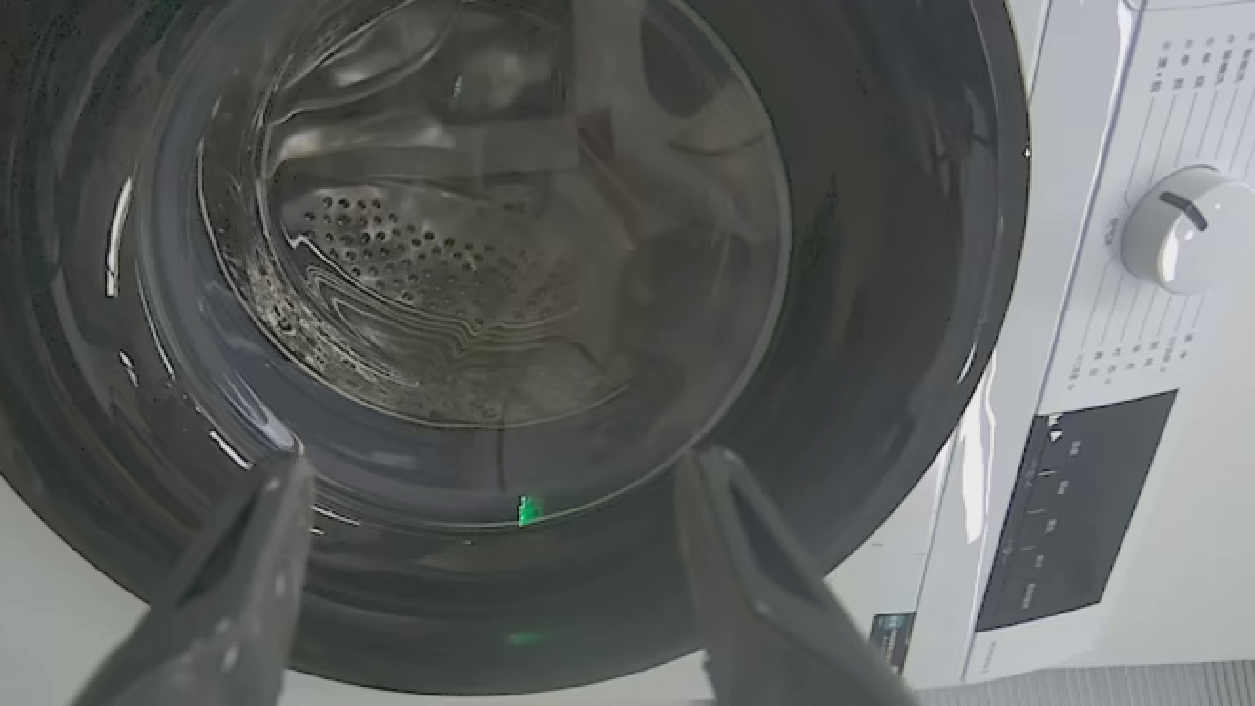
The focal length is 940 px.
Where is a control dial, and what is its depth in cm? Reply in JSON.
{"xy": [1181, 241], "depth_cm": 42.5}
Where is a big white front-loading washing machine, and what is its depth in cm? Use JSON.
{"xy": [147, 121], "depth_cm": 42.3}
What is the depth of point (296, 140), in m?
0.467
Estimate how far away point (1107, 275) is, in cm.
45.1
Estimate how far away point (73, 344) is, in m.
0.443
